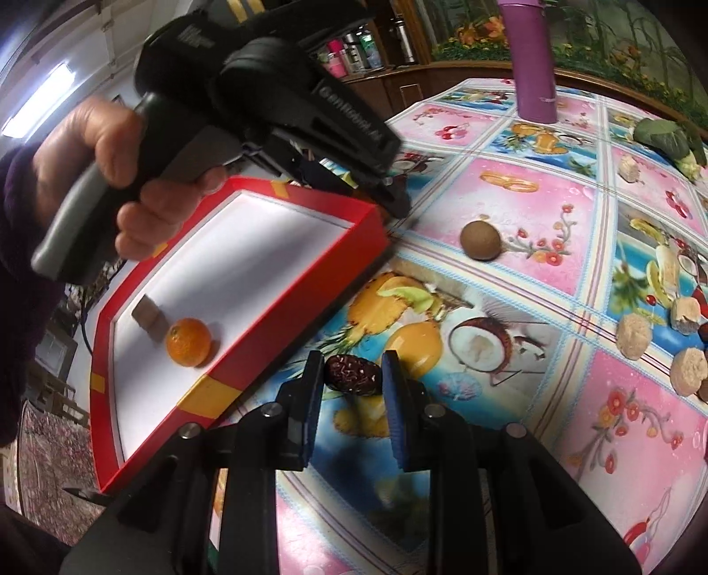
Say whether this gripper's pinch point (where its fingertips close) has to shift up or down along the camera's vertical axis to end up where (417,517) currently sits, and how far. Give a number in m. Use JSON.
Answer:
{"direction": "down", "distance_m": 0.054}

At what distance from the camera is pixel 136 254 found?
99 millimetres

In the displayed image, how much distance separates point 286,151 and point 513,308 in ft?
0.570

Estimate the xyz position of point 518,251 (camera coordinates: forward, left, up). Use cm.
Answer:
(14.5, -10.4, 2.5)

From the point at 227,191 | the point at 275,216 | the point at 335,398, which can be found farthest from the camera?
the point at 227,191

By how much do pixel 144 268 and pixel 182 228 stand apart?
2.86 inches

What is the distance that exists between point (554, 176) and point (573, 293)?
5.14 inches

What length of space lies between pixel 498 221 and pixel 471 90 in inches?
15.75

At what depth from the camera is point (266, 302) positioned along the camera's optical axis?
166 millimetres

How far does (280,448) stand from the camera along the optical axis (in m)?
0.065

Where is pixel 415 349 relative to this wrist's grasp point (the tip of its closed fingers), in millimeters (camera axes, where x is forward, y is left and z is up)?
(2, -31, 8)

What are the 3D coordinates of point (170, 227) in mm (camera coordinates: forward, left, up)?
(105, 85, 30)

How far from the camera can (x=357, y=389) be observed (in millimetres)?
116

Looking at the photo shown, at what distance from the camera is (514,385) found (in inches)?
3.99

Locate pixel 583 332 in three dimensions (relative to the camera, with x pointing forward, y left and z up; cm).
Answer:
(9.9, -11.8, -2.1)

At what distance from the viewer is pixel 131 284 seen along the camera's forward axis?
0.865 ft

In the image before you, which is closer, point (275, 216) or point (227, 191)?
point (275, 216)

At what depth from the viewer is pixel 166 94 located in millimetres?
63

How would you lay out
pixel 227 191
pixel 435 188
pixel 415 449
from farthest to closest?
1. pixel 227 191
2. pixel 435 188
3. pixel 415 449

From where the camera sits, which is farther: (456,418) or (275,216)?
(275,216)

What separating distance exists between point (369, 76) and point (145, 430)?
1550mm

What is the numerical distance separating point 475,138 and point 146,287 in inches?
16.87

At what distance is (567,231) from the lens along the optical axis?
13.8cm

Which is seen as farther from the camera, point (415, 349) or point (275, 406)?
point (415, 349)

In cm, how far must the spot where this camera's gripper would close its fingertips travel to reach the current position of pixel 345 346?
1.8

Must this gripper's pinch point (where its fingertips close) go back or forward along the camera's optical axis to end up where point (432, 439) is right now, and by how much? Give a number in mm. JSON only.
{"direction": "back", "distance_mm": 61}

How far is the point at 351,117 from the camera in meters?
0.090
